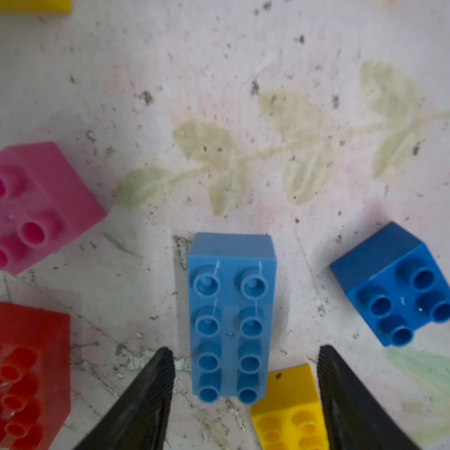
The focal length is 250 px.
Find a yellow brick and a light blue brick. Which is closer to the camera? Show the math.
Yellow brick: at (287, 417), depth ≈ 11.4 cm
Light blue brick: at (230, 261), depth ≈ 8.7 cm
Depths: 8.7 < 11.4
Closer to the camera: light blue brick
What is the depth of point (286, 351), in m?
0.126
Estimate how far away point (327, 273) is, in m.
0.111
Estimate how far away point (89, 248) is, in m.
0.107
